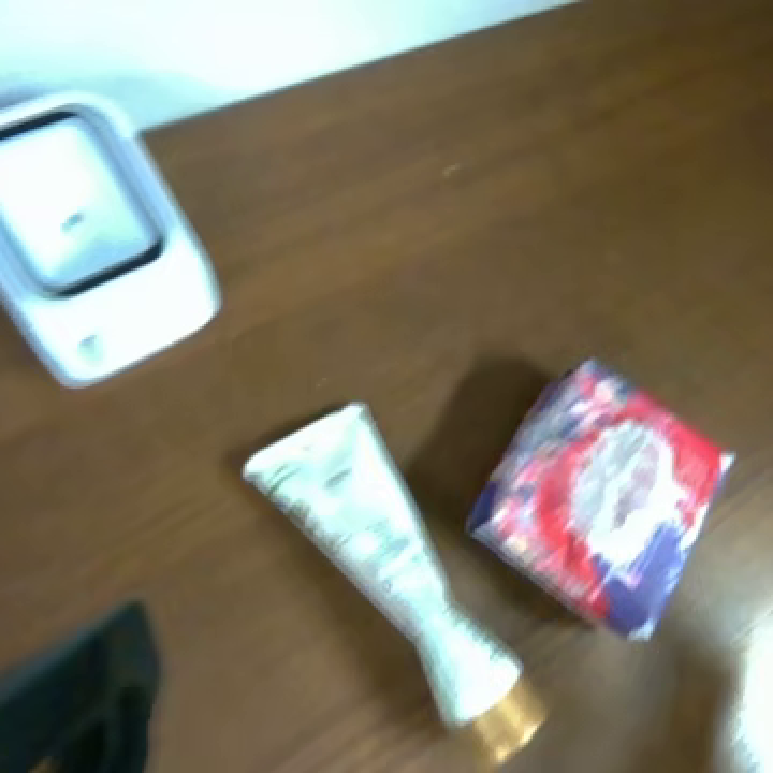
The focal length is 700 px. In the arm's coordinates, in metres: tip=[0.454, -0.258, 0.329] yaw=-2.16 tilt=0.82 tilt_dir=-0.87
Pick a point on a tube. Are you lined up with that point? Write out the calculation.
Tube: pixel (325, 473)
Going straight down, the gripper lands at: (312, 622)
Gap right in the image ≈ -0.002 m
Gap up in the image ≈ 0.082 m
Image right, in the arm's axes = (cos(yaw), sin(yaw)) = (cos(-2.16), sin(-2.16)) = (-0.556, -0.831)
Image up, in the arm's axes = (-sin(yaw), cos(yaw)) = (0.831, -0.556)
Move = gap right × image right + gap up × image up = -0.002 × (-0.556, -0.831) + 0.082 × (0.831, -0.556) = (0.069, -0.044) m
Goal = tip + move = (0.454, -0.258) + (0.069, -0.044) = (0.523, -0.302) m
Length of the move = √(0.069² + (-0.044)²) = 0.082 m
Lined up (within 0.02 m)? 0.082 ≥ 0.02, so no
